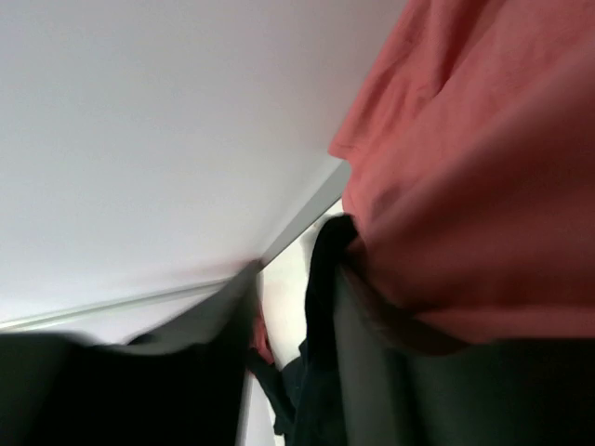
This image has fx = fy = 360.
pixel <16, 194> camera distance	23.7cm
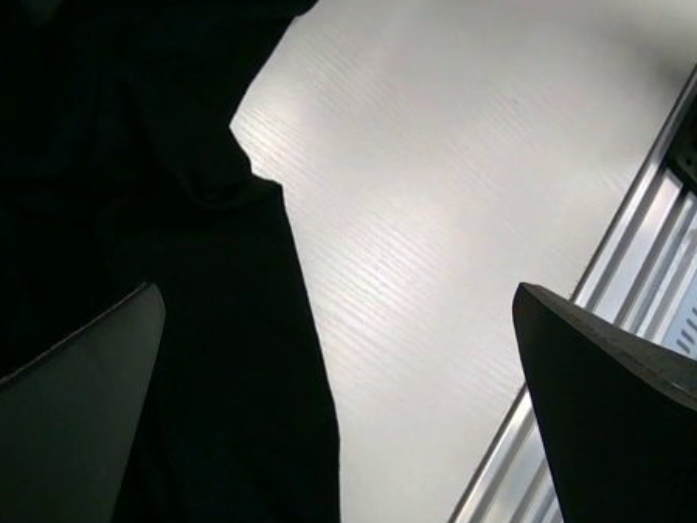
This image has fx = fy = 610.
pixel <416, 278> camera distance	40.7cm
